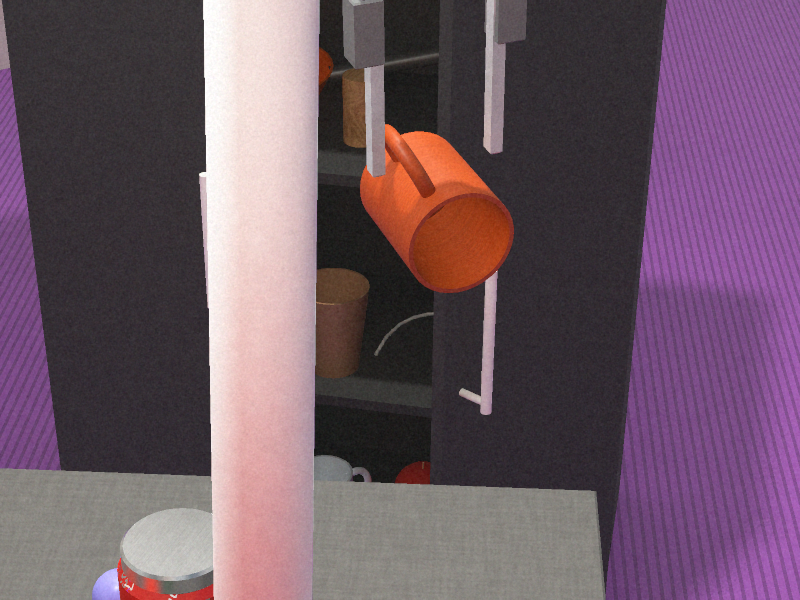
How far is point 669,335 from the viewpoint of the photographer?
8.764 ft

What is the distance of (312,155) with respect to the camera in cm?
57.8

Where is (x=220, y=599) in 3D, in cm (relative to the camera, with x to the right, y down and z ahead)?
(-7.4, 12.3, 65.0)

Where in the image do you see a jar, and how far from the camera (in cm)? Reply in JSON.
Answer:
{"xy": [168, 557], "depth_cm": 102.8}

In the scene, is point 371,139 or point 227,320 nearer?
point 227,320

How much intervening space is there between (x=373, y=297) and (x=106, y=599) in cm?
105.5

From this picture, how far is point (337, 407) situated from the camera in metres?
2.336

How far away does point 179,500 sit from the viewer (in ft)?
4.197

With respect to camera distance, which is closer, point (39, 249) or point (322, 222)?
point (39, 249)

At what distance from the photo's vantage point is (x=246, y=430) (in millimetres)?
610

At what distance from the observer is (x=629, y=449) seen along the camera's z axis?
2389 mm

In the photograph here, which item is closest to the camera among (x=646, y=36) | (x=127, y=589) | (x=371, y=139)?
(x=371, y=139)

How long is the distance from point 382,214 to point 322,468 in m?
1.216

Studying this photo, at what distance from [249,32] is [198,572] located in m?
0.545

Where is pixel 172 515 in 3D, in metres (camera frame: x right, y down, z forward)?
(-0.153, 0.145, 1.066)

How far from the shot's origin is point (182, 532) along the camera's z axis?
3.445 feet

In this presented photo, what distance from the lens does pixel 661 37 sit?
189.2 centimetres

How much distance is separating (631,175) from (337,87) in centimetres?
48.0
